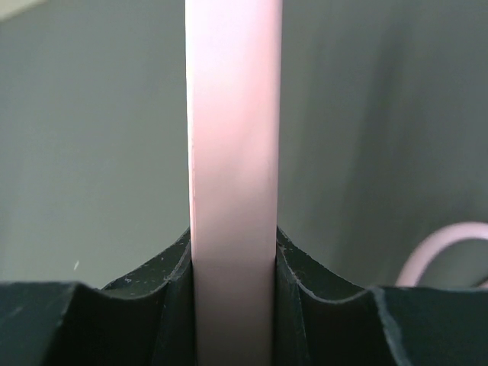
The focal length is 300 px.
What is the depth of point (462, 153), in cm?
15.0
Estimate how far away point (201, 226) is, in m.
0.092
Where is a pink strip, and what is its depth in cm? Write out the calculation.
Pixel: (232, 36)
Opposite edges: (190, 182), (277, 182)
Apparent size = 277 - 190 = 87 px
Physical size ~ 2.6 cm
Depth = focal length * physical size / apparent size = 300 * 2.6 / 87 = 9.0 cm
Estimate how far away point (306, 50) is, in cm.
18.5
